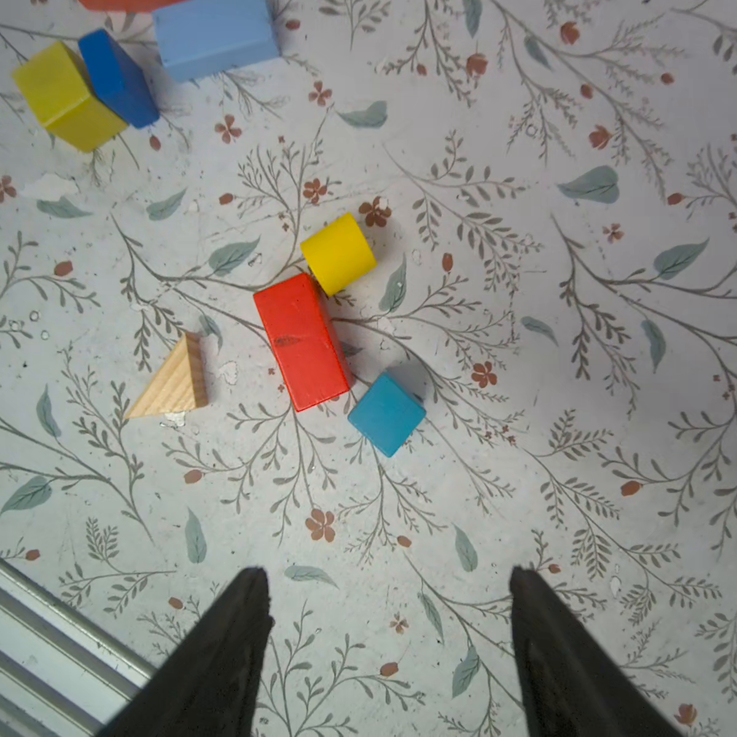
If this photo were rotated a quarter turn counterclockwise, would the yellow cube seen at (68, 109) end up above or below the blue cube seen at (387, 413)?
below
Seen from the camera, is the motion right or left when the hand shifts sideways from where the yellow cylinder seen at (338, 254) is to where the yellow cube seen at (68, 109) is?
left
